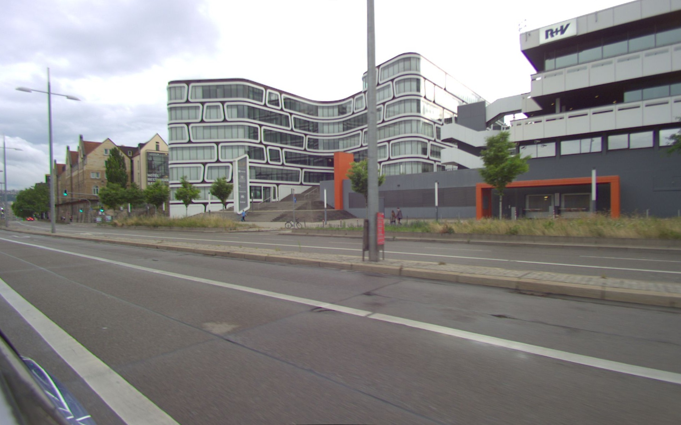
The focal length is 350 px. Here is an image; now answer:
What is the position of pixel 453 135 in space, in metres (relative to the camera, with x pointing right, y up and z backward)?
(14.49, 9.11, -43.49)

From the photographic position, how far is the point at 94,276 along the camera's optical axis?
351 inches

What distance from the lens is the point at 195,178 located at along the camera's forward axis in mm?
63688

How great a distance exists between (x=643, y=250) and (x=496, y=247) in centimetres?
533

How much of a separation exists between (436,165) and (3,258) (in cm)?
6306

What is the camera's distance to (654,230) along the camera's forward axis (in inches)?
577

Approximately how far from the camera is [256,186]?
6500 cm

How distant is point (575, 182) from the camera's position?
1187 inches

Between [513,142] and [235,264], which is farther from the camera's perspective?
[513,142]

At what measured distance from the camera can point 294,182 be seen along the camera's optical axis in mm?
72193

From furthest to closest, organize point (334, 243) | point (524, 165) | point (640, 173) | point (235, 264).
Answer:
point (640, 173)
point (524, 165)
point (334, 243)
point (235, 264)

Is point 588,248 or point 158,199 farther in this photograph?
point 158,199

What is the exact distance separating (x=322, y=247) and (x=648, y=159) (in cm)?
3140

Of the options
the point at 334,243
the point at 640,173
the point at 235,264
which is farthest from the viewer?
the point at 640,173

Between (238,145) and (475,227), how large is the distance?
2050 inches

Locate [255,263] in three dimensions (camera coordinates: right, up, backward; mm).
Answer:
(-2416, -1542, -10698)

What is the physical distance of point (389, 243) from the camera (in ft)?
60.4

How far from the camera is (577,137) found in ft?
111

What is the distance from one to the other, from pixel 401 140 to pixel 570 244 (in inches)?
1900

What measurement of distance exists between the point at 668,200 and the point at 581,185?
6196 millimetres

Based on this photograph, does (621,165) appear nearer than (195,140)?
Yes

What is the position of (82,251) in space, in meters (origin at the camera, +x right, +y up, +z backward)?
(-10.78, -1.70, -15.10)

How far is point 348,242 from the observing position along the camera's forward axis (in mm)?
19631
